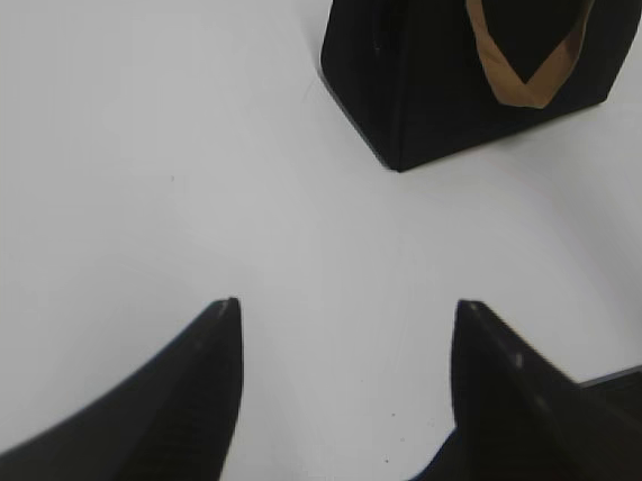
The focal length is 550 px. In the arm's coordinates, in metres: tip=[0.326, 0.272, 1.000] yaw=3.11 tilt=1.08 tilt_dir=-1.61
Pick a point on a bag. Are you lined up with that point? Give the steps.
Bag: pixel (426, 66)
Going straight down, the gripper lands: below the image
Error right in the image: about 0.065 m
Error up in the image: about 0.290 m
Image right, in the arm's axes = (cos(yaw), sin(yaw)) = (cos(3.11), sin(3.11)) = (-1.000, 0.032)
Image up, in the arm's axes = (-sin(yaw), cos(yaw)) = (-0.032, -1.000)
Move = error right * image right + error up * image up = 0.065 * (-1.000, 0.032) + 0.290 * (-0.032, -1.000) = (-0.074, -0.288) m
Target = tip + move = (0.326, 0.272) + (-0.074, -0.288) = (0.252, -0.016) m
Length of the move = sqrt((-0.074)^2 + (-0.288)^2) = 0.297 m
Lined up (within 0.02 m)? 0.297 >= 0.02, so no
